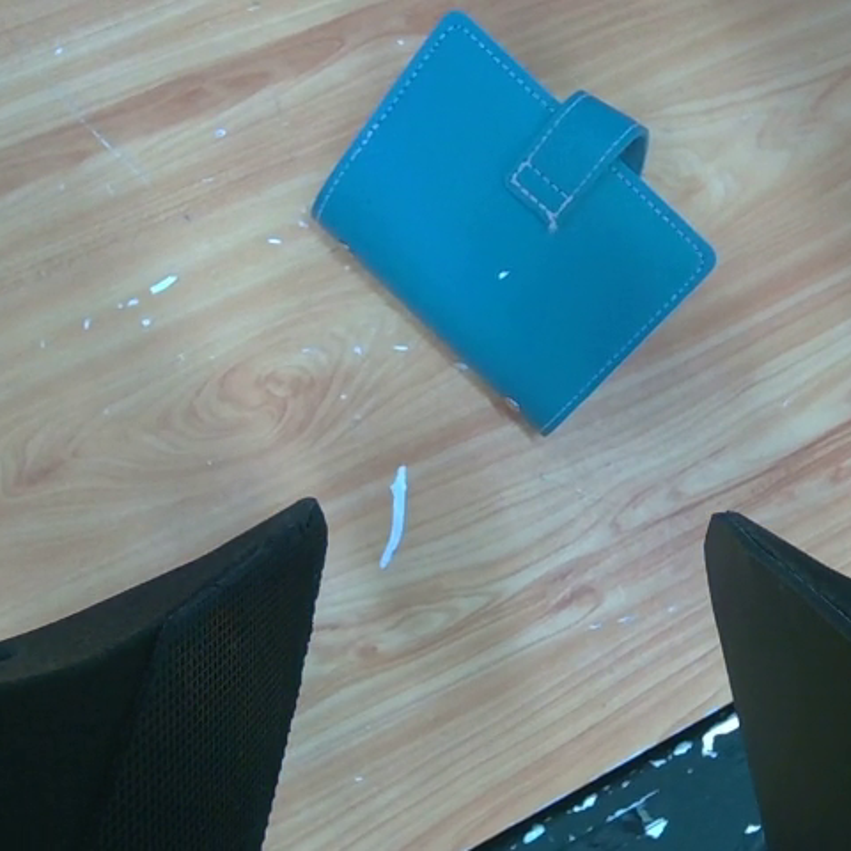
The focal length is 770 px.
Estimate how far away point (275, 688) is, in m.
0.12
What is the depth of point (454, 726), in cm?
25.4
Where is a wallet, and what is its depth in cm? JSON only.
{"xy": [488, 202], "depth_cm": 22.4}
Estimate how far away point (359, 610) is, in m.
0.25
